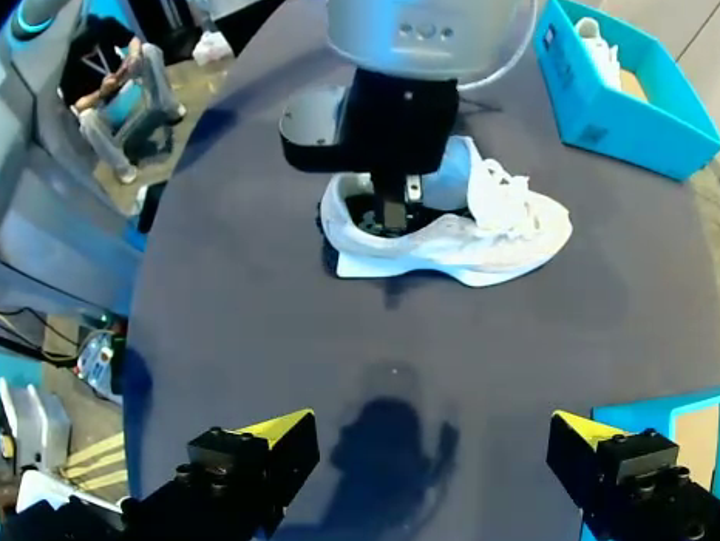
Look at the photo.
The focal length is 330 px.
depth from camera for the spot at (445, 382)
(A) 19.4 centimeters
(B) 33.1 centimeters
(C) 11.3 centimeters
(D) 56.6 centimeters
B

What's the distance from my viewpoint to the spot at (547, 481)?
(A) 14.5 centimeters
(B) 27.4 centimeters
B

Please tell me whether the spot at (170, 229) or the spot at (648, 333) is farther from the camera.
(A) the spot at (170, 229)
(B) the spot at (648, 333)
A

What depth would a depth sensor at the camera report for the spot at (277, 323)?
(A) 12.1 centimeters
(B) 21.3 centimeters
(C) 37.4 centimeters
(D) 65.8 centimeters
C

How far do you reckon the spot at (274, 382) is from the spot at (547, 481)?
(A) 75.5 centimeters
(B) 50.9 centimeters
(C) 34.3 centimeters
C

